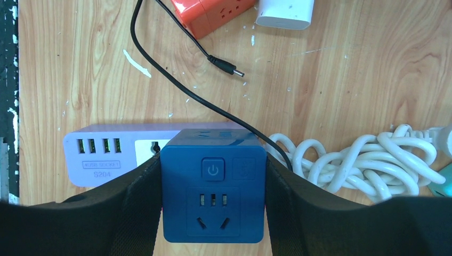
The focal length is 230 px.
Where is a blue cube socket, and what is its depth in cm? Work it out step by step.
Location: (212, 159)
Edge pixels: (162, 186), (264, 186)
Apparent span = 264 - 162 = 102 px
True span ≈ 5.7 cm
Depth = focal length · true span / apparent span = 230 · 5.7 / 102 = 12.9 cm
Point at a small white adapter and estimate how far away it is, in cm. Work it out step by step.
Location: (286, 14)
Edge pixels: (257, 14), (312, 14)
Apparent span = 312 - 257 = 55 px
True span ≈ 4.1 cm
Depth = focal length · true span / apparent span = 230 · 4.1 / 55 = 17.1 cm
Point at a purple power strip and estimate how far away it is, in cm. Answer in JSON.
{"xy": [107, 149], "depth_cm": 19.3}
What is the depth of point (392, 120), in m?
0.209
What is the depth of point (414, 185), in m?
0.180
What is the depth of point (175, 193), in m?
0.129
